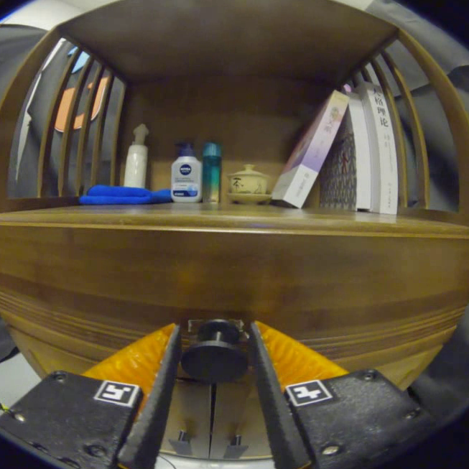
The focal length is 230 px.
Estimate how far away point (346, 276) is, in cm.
13.4
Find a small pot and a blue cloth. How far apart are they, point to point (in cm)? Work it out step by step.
Small pot: pixel (248, 182), depth ≈ 38.6 cm
Blue cloth: pixel (105, 194), depth ≈ 33.3 cm
Difference across the image ≈ 23.4 cm
Depth difference = 38.6 - 33.3 = 5.3 cm
Distance = √(difference across the image² + depth difference²) = √(23.4² + 5.3²) = 24.0 cm
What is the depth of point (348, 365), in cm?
14.5
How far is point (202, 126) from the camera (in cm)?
45.4
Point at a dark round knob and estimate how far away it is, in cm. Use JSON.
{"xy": [213, 361], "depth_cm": 11.0}
